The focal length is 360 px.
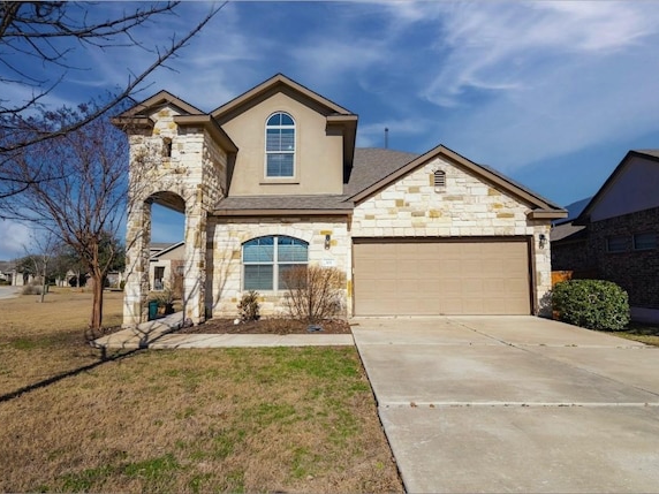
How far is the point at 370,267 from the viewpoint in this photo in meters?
12.1

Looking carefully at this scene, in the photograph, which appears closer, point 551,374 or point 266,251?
point 551,374

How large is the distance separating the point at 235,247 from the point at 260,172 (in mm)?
3131

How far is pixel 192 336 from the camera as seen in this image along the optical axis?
356 inches

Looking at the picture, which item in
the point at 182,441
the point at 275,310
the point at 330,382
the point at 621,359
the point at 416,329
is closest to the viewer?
the point at 182,441

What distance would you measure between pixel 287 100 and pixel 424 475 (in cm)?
1304

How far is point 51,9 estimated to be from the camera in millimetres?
3070

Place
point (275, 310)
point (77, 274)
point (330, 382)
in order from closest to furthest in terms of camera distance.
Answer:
point (330, 382) < point (275, 310) < point (77, 274)

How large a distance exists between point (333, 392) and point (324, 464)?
69.2 inches

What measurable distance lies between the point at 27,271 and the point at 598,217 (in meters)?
70.3

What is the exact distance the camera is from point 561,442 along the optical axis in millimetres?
3360

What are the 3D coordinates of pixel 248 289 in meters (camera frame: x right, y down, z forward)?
(-2.63, 1.38, 11.77)

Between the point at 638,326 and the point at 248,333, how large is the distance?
447 inches

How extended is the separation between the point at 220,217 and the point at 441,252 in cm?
739

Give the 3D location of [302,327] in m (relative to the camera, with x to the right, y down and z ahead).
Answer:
(-0.75, 2.23, 10.03)

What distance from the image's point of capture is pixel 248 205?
39.3 feet

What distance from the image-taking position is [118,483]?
9.56ft

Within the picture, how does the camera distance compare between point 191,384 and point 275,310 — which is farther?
point 275,310

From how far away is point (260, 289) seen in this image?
38.5ft

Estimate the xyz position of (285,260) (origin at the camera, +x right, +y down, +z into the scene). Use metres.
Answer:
(-1.44, 0.45, 11.77)

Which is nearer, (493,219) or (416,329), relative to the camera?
(416,329)

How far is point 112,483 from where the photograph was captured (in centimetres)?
292

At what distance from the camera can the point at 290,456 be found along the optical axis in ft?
10.7
